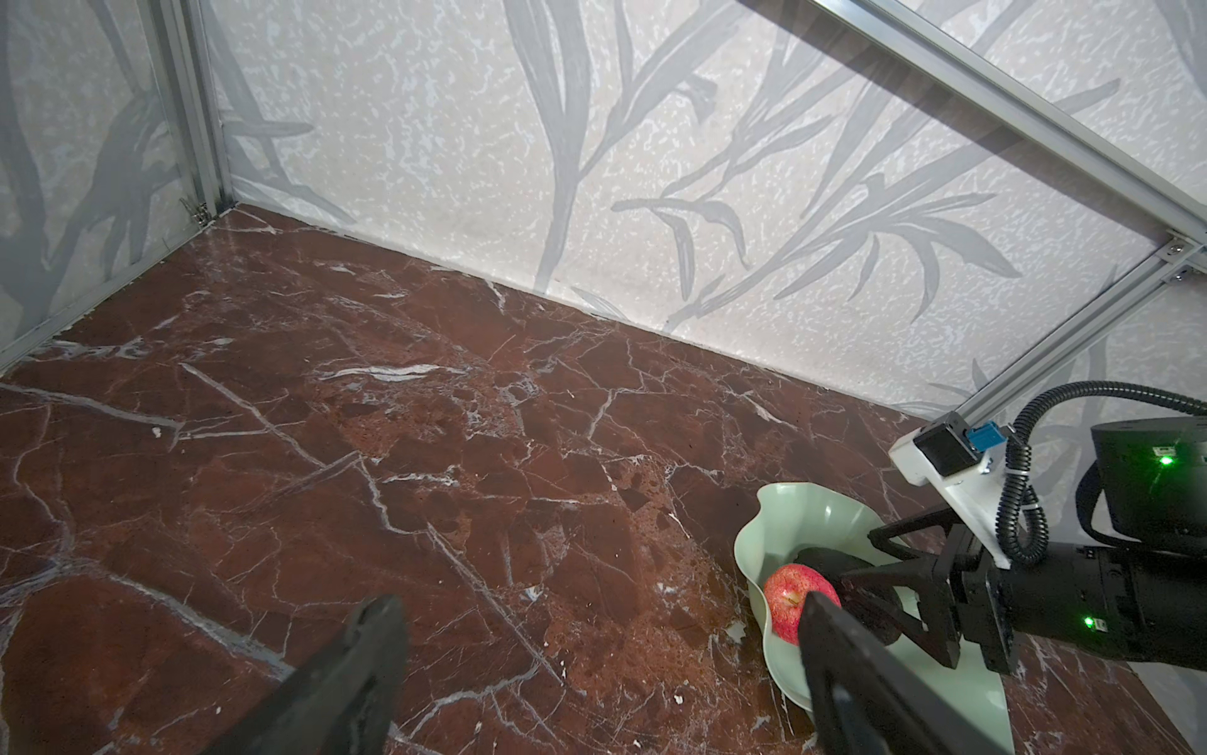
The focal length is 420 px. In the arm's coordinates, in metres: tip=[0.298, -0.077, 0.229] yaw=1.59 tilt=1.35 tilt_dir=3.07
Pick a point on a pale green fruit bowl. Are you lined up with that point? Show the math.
Pale green fruit bowl: at (806, 514)
Where the gripper would land if lowered vertically: below the picture
Offset right in the picture ≈ 0.278 m
Offset up in the picture ≈ 0.184 m
Picture right, in the arm's axes = (cos(yaw), sin(yaw)) = (cos(1.59), sin(1.59)) = (-0.019, 1.000)
Picture up, in the arm's axes = (-sin(yaw), cos(yaw)) = (-1.000, -0.019)
Move = offset right × picture right + offset up × picture up = 0.278 × (-0.019, 1.000) + 0.184 × (-1.000, -0.019) = (-0.189, 0.275) m
Target = tip + move = (0.298, -0.077) + (-0.189, 0.275) = (0.109, 0.198) m
Length of the move = √((-0.189)² + 0.275²) = 0.334 m
Lined up (within 0.02 m)? 0.334 ≥ 0.02, so no
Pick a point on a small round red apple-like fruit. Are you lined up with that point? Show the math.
Small round red apple-like fruit: at (794, 580)
Where the gripper would land if lowered vertically: below the picture
Offset right in the picture ≈ 0.240 m
Offset up in the picture ≈ 0.122 m
Picture right, in the arm's axes = (cos(yaw), sin(yaw)) = (cos(1.59), sin(1.59)) = (-0.019, 1.000)
Picture up, in the arm's axes = (-sin(yaw), cos(yaw)) = (-1.000, -0.019)
Move = offset right × picture right + offset up × picture up = 0.240 × (-0.019, 1.000) + 0.122 × (-1.000, -0.019) = (-0.127, 0.238) m
Target = tip + move = (0.298, -0.077) + (-0.127, 0.238) = (0.171, 0.161) m
Length of the move = √((-0.127)² + 0.238²) = 0.270 m
Lined up (within 0.02 m)? 0.270 ≥ 0.02, so no
